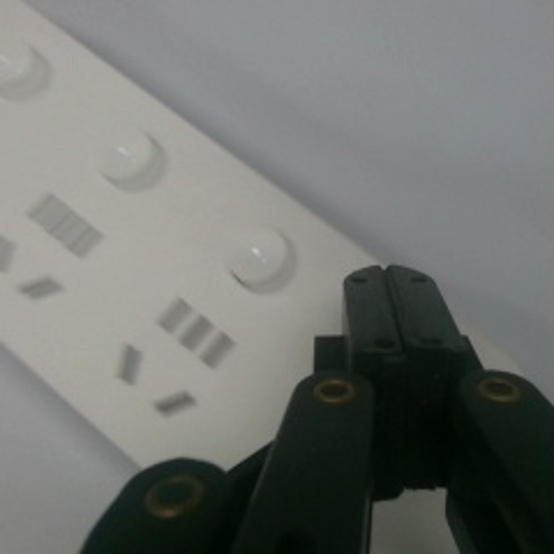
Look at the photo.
what is distance of the power strip to the camera
(in m) Leave out the unit.

0.113

how wide the round white button at pixel 259,257 is (m)? Leave out the unit.

0.014

